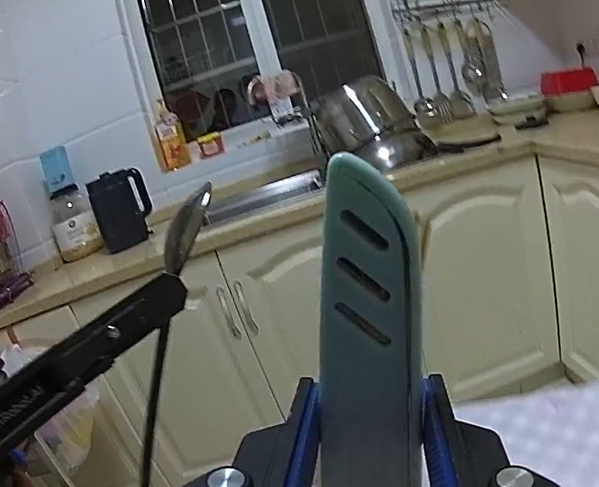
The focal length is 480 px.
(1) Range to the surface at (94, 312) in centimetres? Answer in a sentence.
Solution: The picture puts the surface at (94, 312) at a depth of 114.3cm.
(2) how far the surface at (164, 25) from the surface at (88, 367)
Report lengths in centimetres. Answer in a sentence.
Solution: The straight-line distance between the surface at (164, 25) and the surface at (88, 367) is 172.3cm.
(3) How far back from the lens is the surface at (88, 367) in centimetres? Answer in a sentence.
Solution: Measured from the camera, the surface at (88, 367) is 15.3cm away.
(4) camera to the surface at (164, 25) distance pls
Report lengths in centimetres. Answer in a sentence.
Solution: The surface at (164, 25) appears at a camera distance of 159.1cm.
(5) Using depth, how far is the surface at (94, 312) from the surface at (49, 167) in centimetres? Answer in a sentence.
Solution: In the real scene, the surface at (94, 312) and the surface at (49, 167) are separated by 63.8cm, point to point.
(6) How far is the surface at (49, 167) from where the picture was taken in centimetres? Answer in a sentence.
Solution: The surface at (49, 167) sits 147.2cm from the camera.
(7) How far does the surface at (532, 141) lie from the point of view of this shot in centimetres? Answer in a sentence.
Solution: From the viewpoint of this photo, the surface at (532, 141) is 110.4cm away.
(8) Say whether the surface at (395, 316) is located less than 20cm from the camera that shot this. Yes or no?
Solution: Yes.
